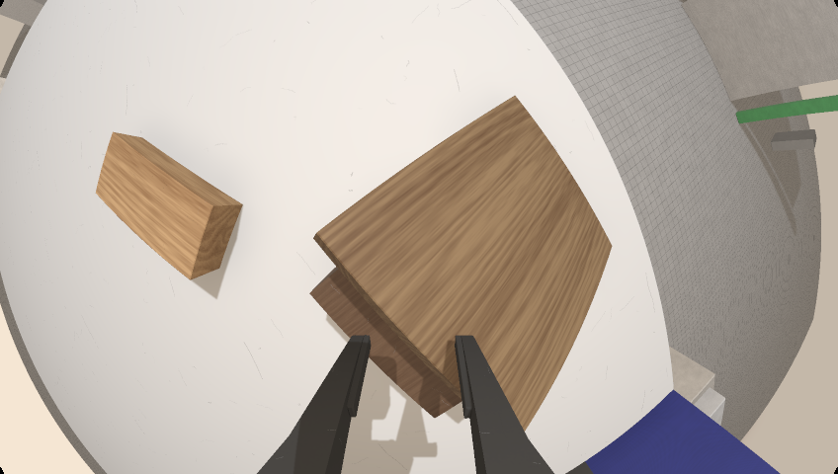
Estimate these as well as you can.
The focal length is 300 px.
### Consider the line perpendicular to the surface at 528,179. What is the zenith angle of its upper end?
~32 deg

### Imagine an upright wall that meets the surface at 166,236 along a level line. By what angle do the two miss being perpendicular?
~0 deg

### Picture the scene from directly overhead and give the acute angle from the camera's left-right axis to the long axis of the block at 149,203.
~29 deg

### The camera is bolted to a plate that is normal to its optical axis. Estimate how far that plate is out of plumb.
~82 deg

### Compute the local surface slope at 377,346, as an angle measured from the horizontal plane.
~0 deg

